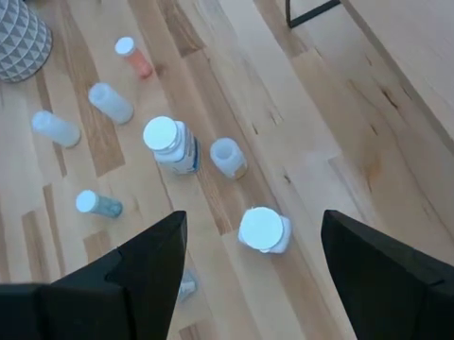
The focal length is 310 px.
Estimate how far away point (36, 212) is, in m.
0.441
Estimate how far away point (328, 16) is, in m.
0.420
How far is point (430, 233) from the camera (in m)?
0.325
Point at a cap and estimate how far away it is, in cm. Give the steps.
Pixel: (160, 135)
Edges: (144, 138), (176, 128)
Span in pixels = sqrt((176 - 144)**2 + (138 - 128)**2) = 34 px
Real span ~ 3.8 cm
Depth = focal length * real span / span in pixels = 310 * 3.8 / 34 = 34.6 cm
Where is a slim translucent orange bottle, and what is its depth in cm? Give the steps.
Pixel: (126, 48)
Edges: (119, 40), (151, 74)
Span in pixels = sqrt((151 - 119)**2 + (74 - 40)**2) = 47 px
Real span ~ 6.3 cm
Depth = focal length * real span / span in pixels = 310 * 6.3 / 47 = 41.6 cm
